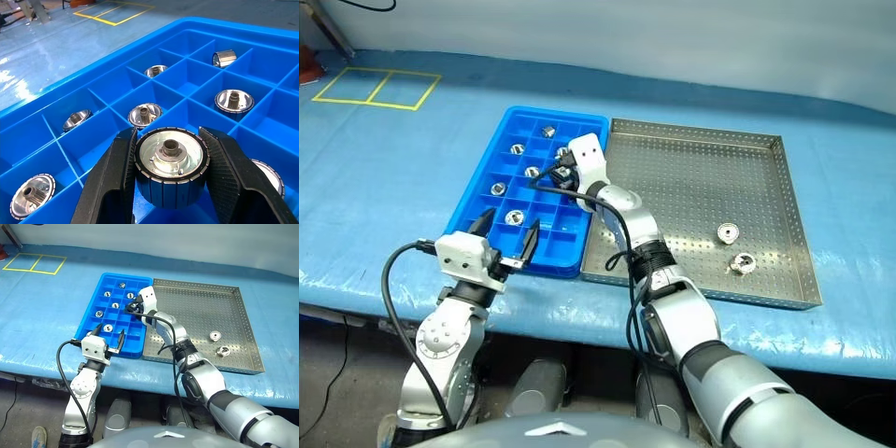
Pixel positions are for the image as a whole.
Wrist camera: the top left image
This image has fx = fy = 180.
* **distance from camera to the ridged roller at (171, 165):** 8 cm
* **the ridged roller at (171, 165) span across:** 3 cm
